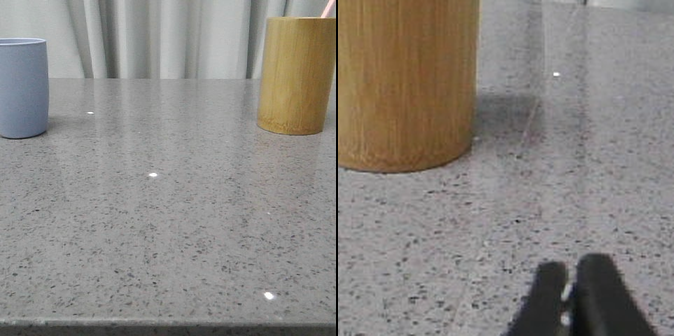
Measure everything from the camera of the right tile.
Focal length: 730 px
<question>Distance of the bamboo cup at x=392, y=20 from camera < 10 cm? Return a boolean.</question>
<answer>False</answer>
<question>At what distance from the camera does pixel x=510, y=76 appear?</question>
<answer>Around 48.1 cm.</answer>
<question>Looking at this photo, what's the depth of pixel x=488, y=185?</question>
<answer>Estimated at 34.4 cm.</answer>
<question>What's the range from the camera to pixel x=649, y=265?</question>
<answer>Its depth is about 29.2 cm.</answer>
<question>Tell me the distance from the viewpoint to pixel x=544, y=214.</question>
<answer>The depth is 32.4 cm.</answer>
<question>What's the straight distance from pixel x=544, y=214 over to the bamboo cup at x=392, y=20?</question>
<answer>Roughly 10.7 cm.</answer>
